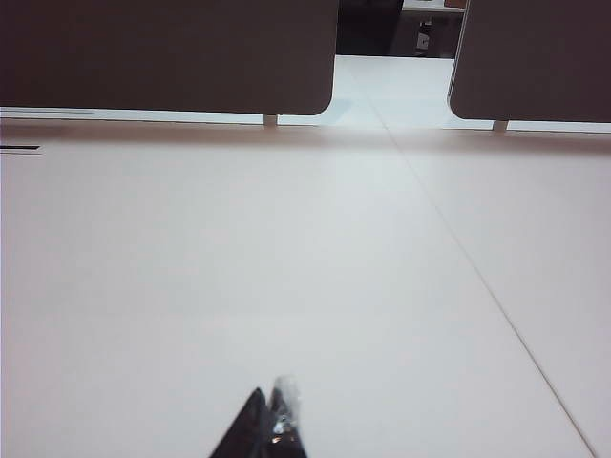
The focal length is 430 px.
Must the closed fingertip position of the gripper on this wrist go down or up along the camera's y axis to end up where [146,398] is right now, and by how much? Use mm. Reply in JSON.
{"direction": "down", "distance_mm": 69}

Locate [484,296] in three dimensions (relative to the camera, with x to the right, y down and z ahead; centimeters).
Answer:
(15.1, 6.0, 37.8)

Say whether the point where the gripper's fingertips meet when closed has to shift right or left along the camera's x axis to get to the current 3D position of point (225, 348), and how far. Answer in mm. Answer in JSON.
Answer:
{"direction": "left", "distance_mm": 52}

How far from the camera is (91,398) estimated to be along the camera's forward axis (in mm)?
270

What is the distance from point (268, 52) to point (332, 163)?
208 millimetres

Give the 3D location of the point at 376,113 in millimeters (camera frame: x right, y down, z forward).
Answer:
(130, -226, 858)

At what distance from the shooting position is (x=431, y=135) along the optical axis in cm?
75.1

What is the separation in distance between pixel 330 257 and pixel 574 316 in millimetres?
212

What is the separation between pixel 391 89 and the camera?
1035 millimetres

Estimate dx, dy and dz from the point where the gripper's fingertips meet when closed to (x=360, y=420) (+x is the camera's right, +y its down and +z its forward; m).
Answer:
(0.039, 0.081, 0.171)

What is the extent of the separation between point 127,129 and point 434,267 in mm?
541

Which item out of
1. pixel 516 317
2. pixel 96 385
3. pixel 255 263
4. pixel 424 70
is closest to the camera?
pixel 96 385

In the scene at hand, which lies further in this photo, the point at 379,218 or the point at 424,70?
the point at 424,70

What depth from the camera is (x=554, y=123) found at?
832mm

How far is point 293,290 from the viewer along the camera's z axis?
37.0 cm

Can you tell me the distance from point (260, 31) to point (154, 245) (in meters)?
0.396

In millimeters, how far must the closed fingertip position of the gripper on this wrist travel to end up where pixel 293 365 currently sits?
212

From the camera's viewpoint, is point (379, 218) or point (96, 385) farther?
point (379, 218)

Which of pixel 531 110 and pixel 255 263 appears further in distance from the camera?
pixel 531 110

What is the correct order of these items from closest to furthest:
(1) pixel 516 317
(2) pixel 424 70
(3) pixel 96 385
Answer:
1. (3) pixel 96 385
2. (1) pixel 516 317
3. (2) pixel 424 70

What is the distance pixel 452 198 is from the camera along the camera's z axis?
541mm

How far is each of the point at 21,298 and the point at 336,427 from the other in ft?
0.877

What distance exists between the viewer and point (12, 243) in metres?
0.411

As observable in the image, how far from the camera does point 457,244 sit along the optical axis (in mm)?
449

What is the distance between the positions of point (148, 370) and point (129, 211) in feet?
0.766

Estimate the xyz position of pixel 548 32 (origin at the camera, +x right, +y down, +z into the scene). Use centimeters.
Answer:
(37.4, -30.7, 68.6)

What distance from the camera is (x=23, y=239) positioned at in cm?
41.6
